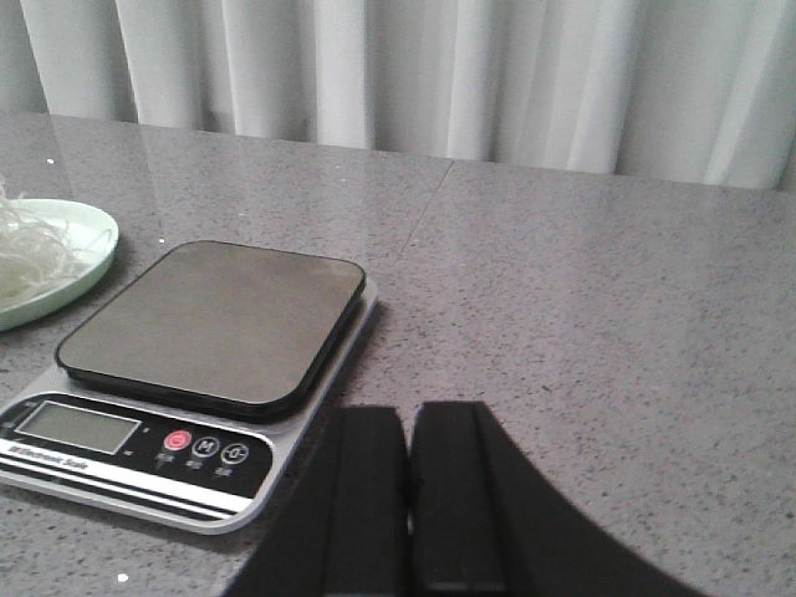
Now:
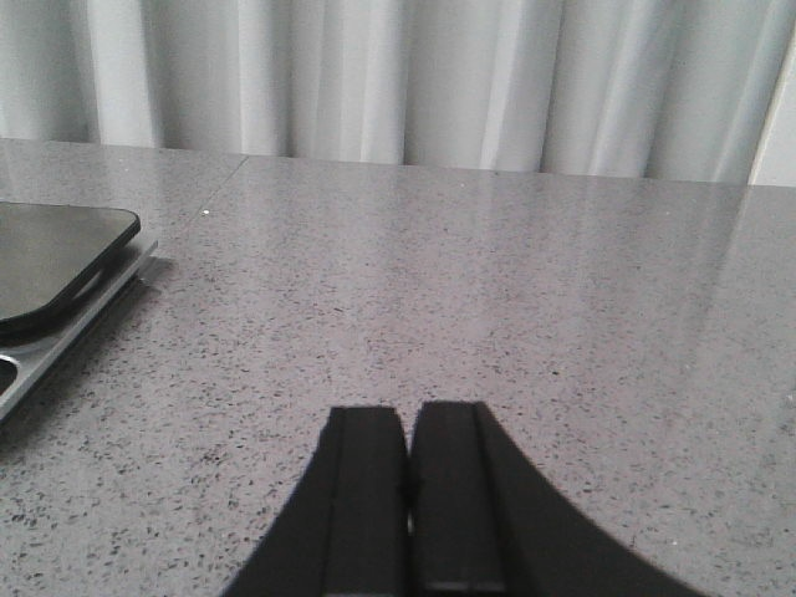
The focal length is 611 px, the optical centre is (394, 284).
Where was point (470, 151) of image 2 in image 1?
[694, 161]
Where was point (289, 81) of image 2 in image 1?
[500, 85]
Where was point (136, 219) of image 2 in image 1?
[363, 275]
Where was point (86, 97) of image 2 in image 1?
[307, 97]
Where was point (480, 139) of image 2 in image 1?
[708, 150]
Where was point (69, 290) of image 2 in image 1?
[313, 369]
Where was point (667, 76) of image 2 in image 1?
out of view
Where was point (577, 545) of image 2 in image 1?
on the gripper
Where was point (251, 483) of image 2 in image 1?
out of view
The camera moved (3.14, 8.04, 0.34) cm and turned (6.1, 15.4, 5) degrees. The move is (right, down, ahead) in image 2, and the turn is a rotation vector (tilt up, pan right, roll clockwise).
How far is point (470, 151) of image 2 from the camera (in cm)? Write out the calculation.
Match in image 1: (694, 161)
Lens distortion: small
Without the rotation = (694, 161) rotated by (-6.1, -15.4, -5) degrees = (499, 219)
Shift in y = 219 - 151 = 68 px
Pixels from centre = 219 - 284 = -65 px
Depth = (focal length * move down - pixels from centre * move ahead) / shift = (611 * 8.04 - (-65) * 0.34) / 68 = (4912.44 - (-22.1)) / 68 = 4934.54 / 68 = 72.6 cm
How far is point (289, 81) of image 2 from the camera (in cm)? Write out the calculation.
Match in image 1: (500, 85)
Lens distortion: small
Without the rotation = (500, 85) rotated by (-6.1, -15.4, -5) degrees = (320, 155)
Shift in y = 155 - 81 = 74 px
Pixels from centre = 155 - 284 = -129 px
Depth = (focal length * move down - pixels from centre * move ahead) / shift = (611 * 8.04 - (-129) * 0.34) / 74 = (4912.44 - (-43.86)) / 74 = 4956.3 / 74 = 67.0 cm
